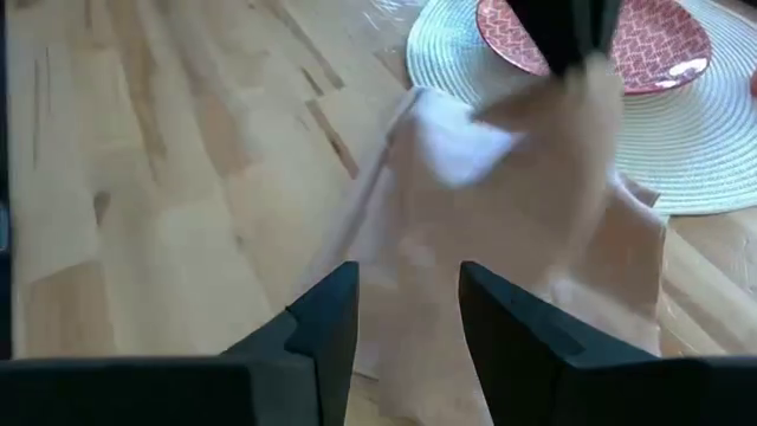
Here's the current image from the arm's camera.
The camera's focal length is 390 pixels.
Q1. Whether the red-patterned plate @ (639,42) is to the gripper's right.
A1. Yes.

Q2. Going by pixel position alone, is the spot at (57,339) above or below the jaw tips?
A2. The spot at (57,339) appears below the jaw tips in the camera image.

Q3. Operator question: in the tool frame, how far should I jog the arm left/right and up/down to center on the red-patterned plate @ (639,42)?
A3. You'd move 23.7 cm right and 8.3 cm up.

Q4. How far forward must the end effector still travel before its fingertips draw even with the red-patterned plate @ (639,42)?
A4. 30.1 cm from the fingertips.

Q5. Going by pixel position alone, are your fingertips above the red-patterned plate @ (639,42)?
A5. No.

